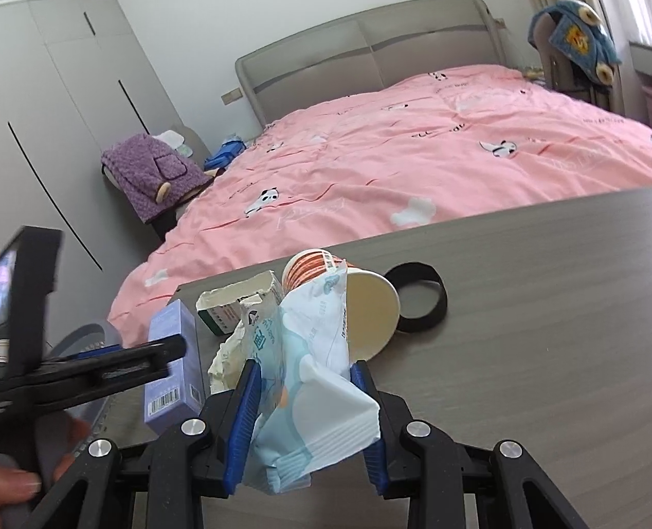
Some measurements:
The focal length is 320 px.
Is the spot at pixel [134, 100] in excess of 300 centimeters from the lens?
No
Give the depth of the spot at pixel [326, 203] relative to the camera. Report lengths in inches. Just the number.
24.2
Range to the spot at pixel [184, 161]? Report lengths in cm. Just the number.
158.7
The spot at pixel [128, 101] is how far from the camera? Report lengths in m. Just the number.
1.709
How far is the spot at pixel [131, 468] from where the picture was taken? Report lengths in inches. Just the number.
2.2
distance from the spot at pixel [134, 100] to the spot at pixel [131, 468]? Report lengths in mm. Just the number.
2511
